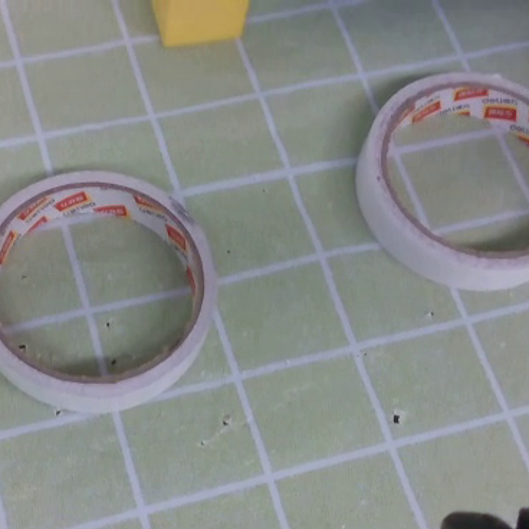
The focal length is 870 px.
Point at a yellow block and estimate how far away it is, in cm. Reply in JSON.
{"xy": [189, 22], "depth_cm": 42.2}
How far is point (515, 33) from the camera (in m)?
0.46
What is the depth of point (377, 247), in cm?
40.1
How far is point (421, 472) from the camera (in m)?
0.36
